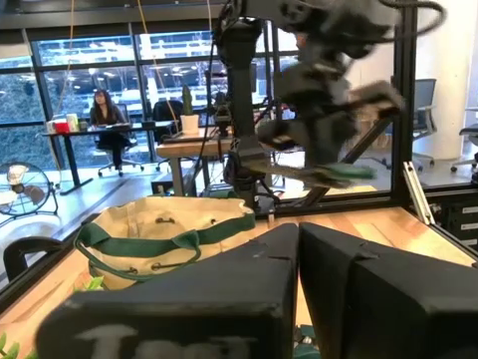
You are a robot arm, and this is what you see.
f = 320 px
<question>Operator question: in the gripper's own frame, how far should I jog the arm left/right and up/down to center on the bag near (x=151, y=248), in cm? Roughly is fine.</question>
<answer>Left 14 cm, then down 13 cm</answer>
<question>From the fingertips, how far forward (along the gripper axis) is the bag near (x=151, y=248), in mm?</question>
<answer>205 mm</answer>
